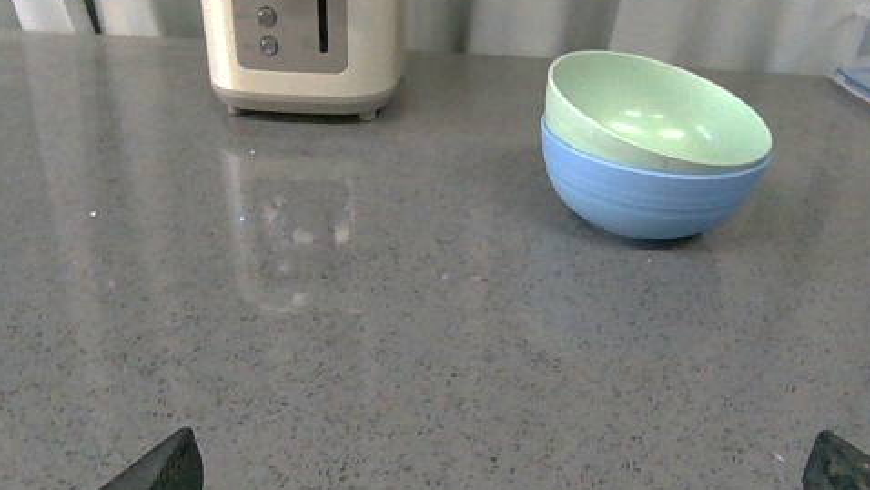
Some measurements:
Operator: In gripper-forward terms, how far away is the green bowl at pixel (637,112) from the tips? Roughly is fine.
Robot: 16 inches
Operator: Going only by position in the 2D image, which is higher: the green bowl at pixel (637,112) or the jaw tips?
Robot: the green bowl at pixel (637,112)
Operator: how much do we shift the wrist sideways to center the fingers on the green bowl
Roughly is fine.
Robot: 5 inches right
